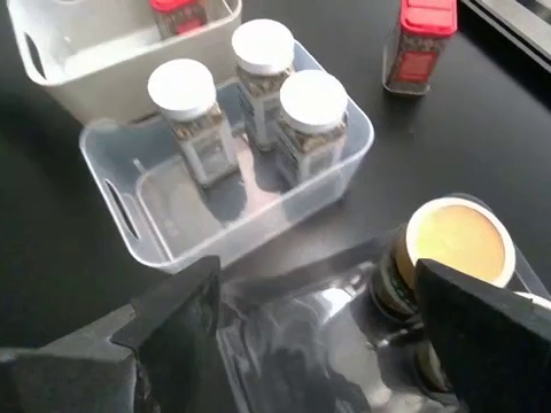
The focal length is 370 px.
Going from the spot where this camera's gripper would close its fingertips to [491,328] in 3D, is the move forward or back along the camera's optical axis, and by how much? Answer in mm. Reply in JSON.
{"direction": "back", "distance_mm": 38}

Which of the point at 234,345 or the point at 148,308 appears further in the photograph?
the point at 234,345

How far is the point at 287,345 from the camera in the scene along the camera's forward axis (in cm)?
29.1

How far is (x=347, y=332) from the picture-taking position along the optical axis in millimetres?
292

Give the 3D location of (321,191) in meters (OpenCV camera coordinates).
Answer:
(0.037, -0.012, 0.293)

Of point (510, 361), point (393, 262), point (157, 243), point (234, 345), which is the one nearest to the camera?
point (510, 361)

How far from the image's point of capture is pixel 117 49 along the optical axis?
43.4 centimetres

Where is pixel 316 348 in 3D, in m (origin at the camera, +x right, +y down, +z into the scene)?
(0.032, 0.111, 0.288)

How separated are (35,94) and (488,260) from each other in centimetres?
46.8

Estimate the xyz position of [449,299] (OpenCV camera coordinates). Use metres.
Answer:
(0.041, 0.022, 0.085)

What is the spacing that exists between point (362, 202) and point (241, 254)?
119 mm

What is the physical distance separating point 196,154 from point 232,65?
0.432 feet

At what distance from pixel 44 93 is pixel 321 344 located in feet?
1.303

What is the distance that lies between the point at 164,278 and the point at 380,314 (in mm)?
183

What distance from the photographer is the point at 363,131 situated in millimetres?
280

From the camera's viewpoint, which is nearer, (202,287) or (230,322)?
(202,287)

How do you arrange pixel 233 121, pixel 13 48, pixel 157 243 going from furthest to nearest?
pixel 13 48
pixel 233 121
pixel 157 243

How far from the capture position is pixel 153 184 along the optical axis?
0.356 metres

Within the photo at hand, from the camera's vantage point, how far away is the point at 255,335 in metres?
0.296

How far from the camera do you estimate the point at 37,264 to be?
0.332 m

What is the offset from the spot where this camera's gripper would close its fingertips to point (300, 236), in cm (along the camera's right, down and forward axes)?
(0.9, 0.8, 21.9)

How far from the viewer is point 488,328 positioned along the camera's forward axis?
0.072 m

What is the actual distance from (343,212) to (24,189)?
30.9cm

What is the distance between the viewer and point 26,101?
0.413m

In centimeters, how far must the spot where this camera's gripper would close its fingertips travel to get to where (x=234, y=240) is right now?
16.9

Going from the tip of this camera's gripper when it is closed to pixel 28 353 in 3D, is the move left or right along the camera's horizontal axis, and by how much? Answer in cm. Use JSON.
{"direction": "left", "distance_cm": 3.7}

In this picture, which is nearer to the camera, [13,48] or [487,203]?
[487,203]
